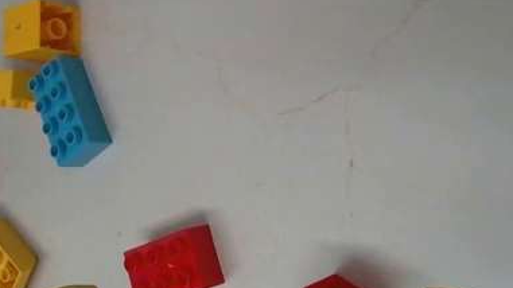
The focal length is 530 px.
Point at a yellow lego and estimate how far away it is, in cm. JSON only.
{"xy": [42, 28], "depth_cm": 33.0}
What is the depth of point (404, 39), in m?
0.232
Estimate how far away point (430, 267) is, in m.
0.220
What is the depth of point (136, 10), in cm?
32.1
